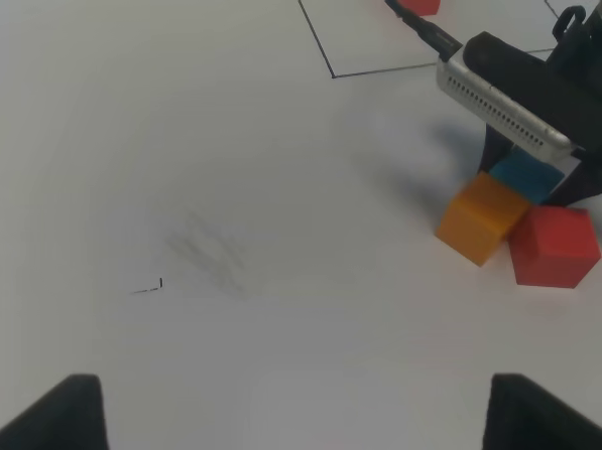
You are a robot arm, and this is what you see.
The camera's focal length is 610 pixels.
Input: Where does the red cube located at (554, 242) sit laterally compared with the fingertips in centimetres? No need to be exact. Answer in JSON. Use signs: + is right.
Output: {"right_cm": 16}
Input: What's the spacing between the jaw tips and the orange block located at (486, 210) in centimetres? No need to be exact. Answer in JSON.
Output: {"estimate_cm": 29}
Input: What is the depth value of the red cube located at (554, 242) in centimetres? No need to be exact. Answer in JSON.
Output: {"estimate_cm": 38}
